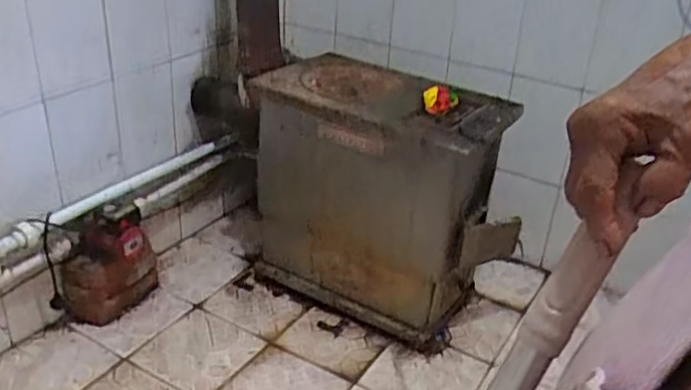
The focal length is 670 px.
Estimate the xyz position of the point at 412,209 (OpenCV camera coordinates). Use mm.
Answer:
(168, 37, 1687)

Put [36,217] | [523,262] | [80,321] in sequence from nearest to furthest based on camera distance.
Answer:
[36,217] → [80,321] → [523,262]

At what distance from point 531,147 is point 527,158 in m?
0.03

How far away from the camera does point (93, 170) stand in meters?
1.61

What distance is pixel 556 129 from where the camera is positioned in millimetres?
1945

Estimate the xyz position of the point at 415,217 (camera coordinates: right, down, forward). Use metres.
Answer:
(0.177, 0.057, 1.695)

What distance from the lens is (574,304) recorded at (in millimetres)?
397

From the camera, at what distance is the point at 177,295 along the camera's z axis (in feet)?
5.93

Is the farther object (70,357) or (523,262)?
(523,262)

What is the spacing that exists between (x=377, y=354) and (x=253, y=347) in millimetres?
309

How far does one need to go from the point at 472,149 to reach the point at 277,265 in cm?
67.4

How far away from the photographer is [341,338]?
67.45 inches

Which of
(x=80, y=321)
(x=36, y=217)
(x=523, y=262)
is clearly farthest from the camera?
(x=523, y=262)

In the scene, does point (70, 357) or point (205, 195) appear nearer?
point (70, 357)

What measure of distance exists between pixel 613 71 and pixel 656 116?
5.444 feet

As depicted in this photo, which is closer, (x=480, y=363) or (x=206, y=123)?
(x=480, y=363)

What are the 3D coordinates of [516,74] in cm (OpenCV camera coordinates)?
(46.7, -32.8, 182.7)

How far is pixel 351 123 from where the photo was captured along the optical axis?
1.50 metres

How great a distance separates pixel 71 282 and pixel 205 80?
693 mm

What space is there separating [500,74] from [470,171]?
1.291 feet

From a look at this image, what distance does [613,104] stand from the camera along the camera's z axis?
0.37 m

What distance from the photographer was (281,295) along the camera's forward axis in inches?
72.52

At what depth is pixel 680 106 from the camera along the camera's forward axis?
36.5cm
